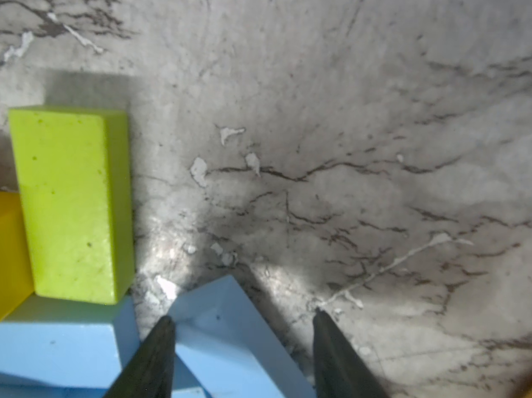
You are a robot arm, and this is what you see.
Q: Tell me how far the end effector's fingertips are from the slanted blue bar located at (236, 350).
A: 0.6 cm
